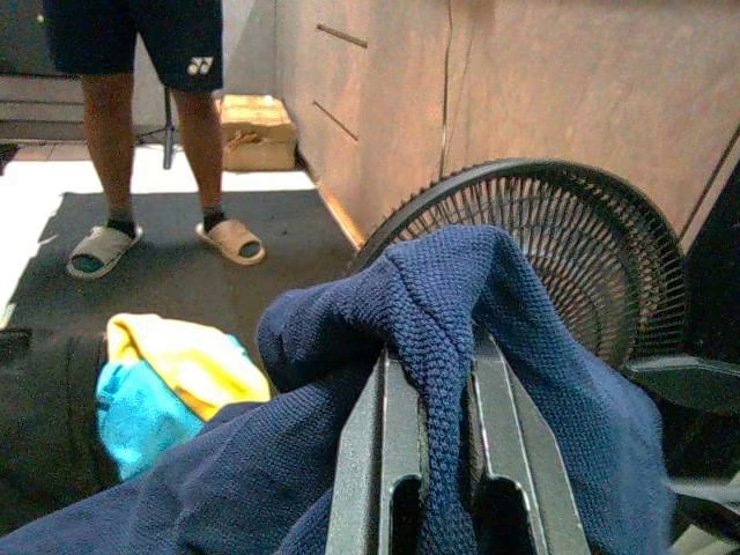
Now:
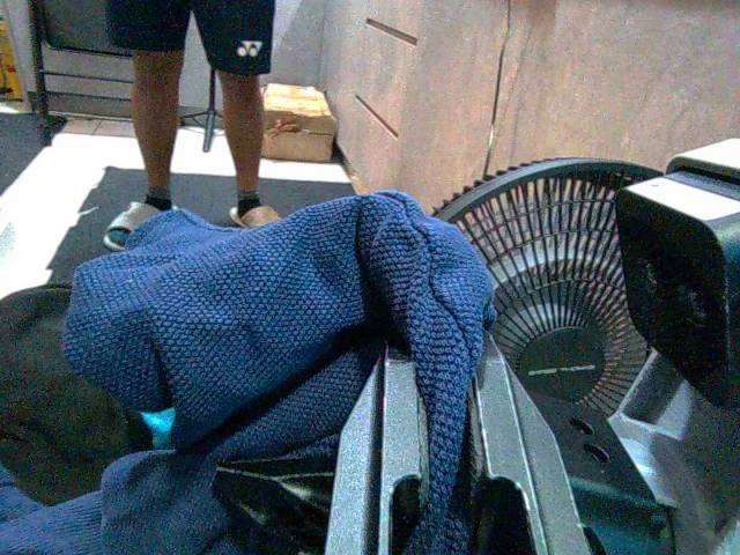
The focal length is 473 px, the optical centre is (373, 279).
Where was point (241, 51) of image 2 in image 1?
[192, 68]
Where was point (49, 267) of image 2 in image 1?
[11, 301]
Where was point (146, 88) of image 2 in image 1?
[98, 112]
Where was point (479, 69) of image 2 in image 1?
[428, 71]
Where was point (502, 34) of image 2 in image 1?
[446, 35]
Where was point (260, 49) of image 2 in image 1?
[211, 65]
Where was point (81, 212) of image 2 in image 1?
[41, 241]
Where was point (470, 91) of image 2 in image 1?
[422, 93]
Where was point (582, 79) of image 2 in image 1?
[524, 75]
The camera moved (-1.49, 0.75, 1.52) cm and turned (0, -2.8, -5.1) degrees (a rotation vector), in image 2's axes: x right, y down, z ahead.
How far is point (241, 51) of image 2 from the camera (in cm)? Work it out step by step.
Match in image 1: (192, 68)
Lens distortion: small
Corrected for the turn = (192, 68) rotated by (0, 2.8, 5.1) degrees = (237, 57)
Disparity in y = 57 - 51 = 6 px, too small to triangulate
Estimated depth ≈ 105.4 cm
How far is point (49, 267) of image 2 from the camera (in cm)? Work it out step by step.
Match in image 1: (11, 301)
Lens distortion: small
Corrected for the turn = (11, 301) rotated by (0, 2.8, 5.1) degrees = (46, 270)
Disparity in x = 46 - 49 = -3 px, too small to triangulate
Estimated depth ≈ 105.3 cm
